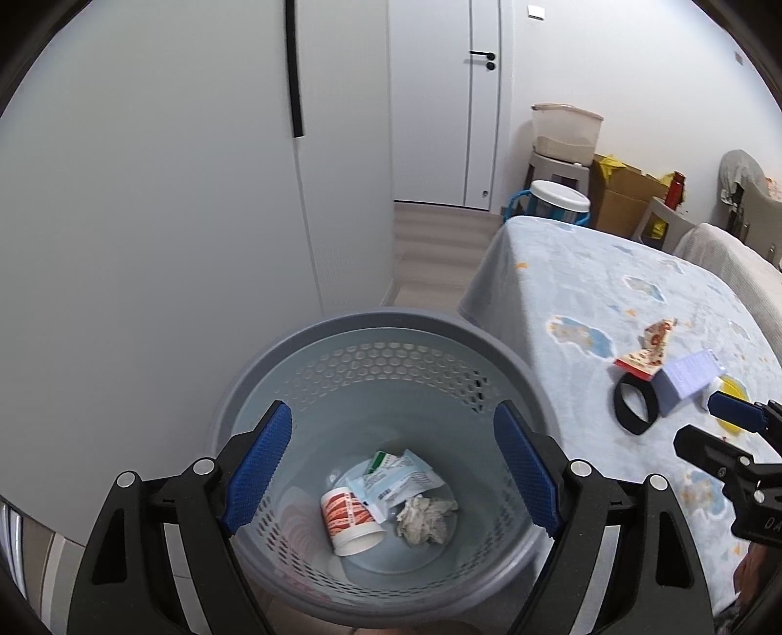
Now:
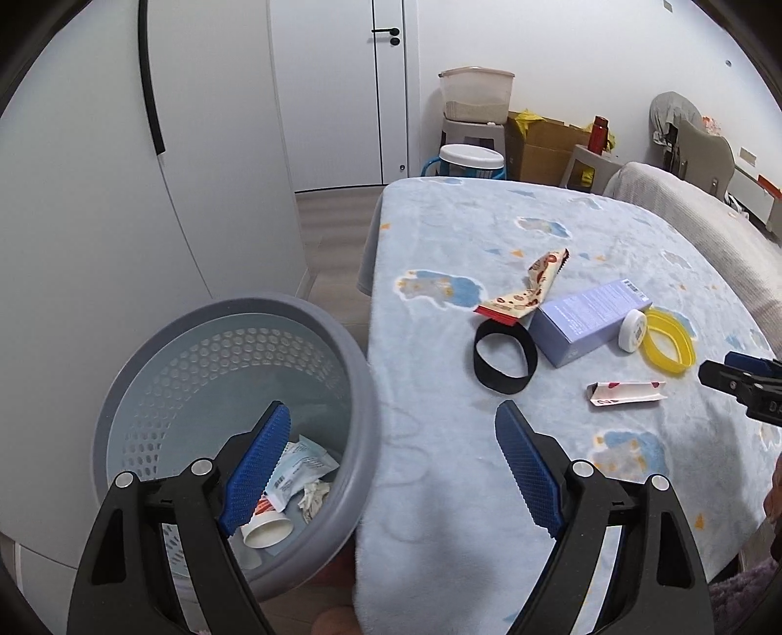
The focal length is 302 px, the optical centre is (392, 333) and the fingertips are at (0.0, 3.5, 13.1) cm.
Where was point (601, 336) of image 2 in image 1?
[694, 395]
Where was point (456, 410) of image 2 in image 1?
[605, 444]
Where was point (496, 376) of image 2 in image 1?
[634, 420]
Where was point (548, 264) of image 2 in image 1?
[665, 331]
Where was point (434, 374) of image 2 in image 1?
[588, 413]
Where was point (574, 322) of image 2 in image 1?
[683, 383]
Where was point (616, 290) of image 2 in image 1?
[705, 358]
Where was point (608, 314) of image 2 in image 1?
[701, 379]
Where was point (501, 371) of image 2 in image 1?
[639, 417]
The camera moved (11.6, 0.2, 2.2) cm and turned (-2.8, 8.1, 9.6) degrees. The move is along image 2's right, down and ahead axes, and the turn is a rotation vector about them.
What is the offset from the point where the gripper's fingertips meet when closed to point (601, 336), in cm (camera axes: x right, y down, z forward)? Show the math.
Same point in image 1: (694, 395)
Lens distortion: too large to triangulate
Estimated depth: about 21.1 cm
Right of the camera: about 17.7 cm
Down from the camera: about 0.2 cm
From the fingertips = (right, down, depth) - fingertips = (17.7, 0.2, 21.1) - (0.0, 3.5, 13.1) = (17.7, -3.3, 8.0) cm
Is that point where the fingertips would close? no
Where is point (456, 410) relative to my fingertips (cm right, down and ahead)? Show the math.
Same point in image 1: (605, 444)
Lens distortion: too large to triangulate
Estimated depth: about 19.6 cm
Right of the camera: about 4.3 cm
Down from the camera: about 5.2 cm
From the fingertips = (right, down, depth) - fingertips = (4.3, 5.2, 19.6) - (0.0, 3.5, 13.1) = (4.3, 1.7, 6.5) cm
Is that point where the fingertips would close? no
